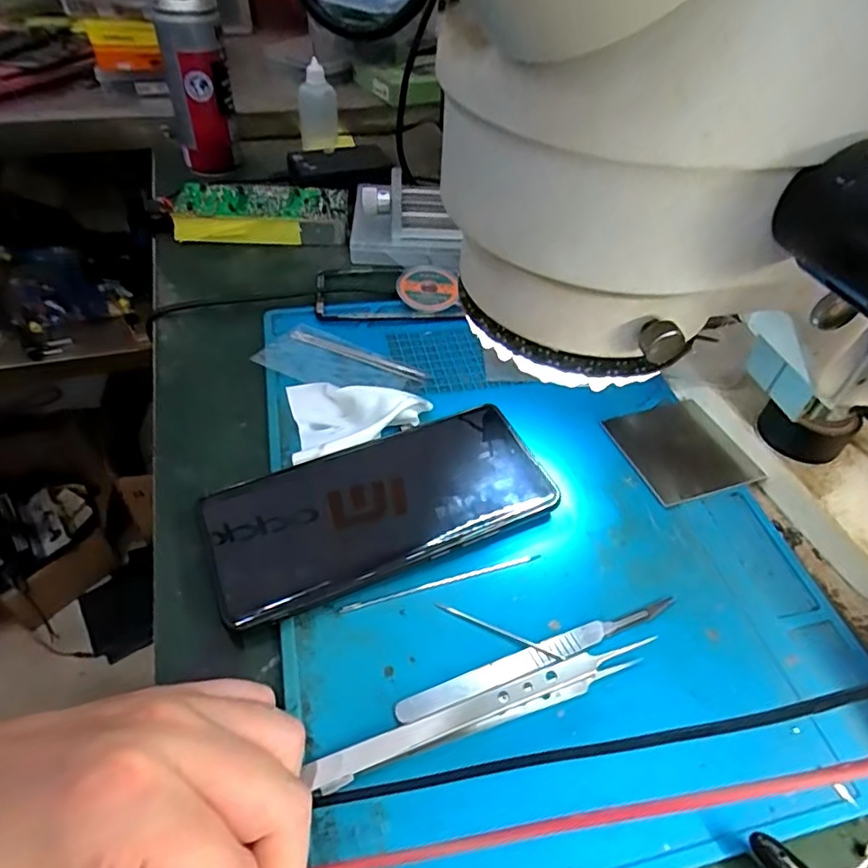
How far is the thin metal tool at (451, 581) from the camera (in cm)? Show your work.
Edge pixels: (338, 612), (539, 556)
True span across the line of sight ≈ 9.7 cm
Span in the image = √((539 − 338)² + (612 − 556)²) = 209 px
Focal length ≈ 590 px
Depth = focal length × true span / span in the image = 590 × 9.7 / 209 = 27.4 cm
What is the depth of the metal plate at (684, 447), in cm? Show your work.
Edge pixels: (603, 422), (764, 478)
True span across the line of sight ≈ 9.9 cm
Span in the image = √((764 − 603)² + (478 − 422)²) = 170 px
Depth = focal length × true span / span in the image = 590 × 9.9 / 170 = 34.4 cm
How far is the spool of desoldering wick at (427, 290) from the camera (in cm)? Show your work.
Edge pixels: (395, 289), (458, 289)
True span across the line of sight ≈ 4.5 cm
Span in the image = 458 − 395 = 63 px
Depth = focal length × true span / span in the image = 590 × 4.5 / 63 = 42.1 cm
